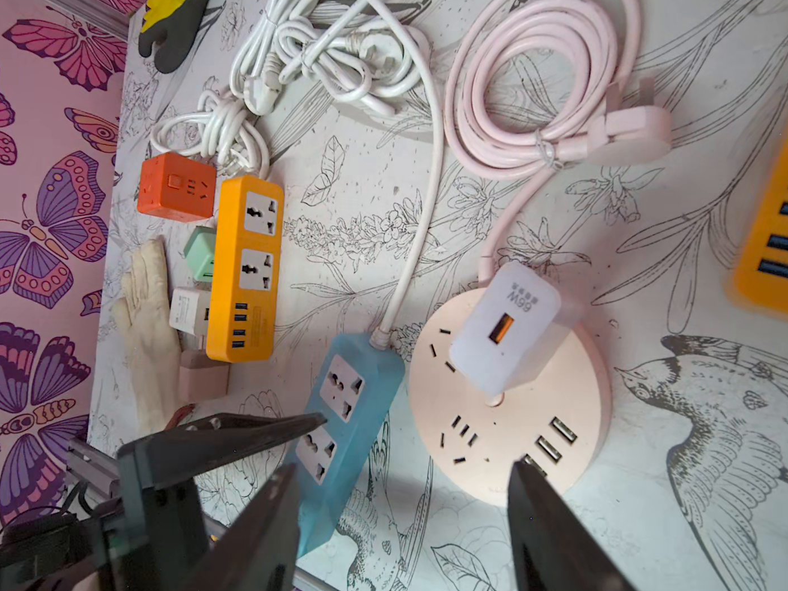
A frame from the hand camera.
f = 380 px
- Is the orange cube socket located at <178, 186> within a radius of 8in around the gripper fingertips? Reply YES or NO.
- NO
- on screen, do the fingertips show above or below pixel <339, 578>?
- The fingertips appear above pixel <339, 578> in the 2D image.
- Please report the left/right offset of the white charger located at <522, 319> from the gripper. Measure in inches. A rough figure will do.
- Probably 2in right.
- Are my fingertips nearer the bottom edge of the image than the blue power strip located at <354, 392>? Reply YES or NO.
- YES.
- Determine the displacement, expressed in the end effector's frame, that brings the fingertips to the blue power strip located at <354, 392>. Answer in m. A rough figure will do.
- Shift 0.04m left, 0.10m down and 0.14m forward.
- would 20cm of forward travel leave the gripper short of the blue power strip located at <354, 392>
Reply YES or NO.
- NO
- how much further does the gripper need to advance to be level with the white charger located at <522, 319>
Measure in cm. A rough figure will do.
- Approx. 7cm.
